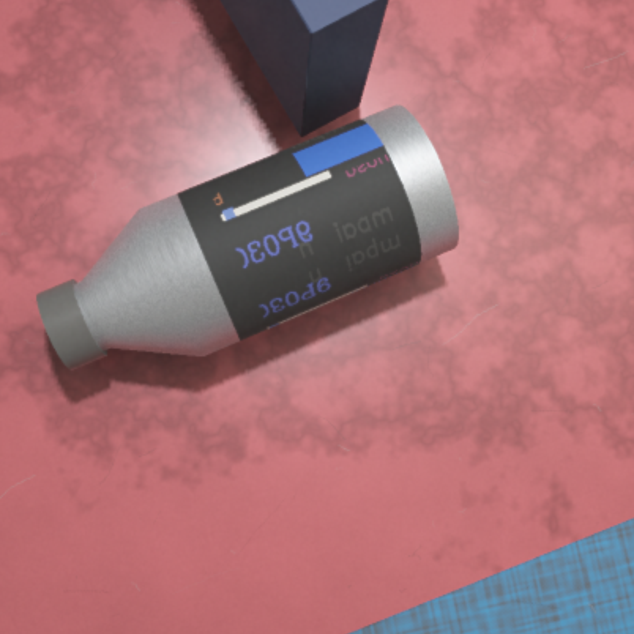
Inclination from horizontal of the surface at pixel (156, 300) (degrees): 34 deg
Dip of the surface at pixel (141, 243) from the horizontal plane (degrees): 38 deg
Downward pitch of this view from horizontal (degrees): 83 deg
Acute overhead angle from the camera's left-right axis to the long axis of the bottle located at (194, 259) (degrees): 24 deg
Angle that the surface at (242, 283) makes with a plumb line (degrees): 61 deg
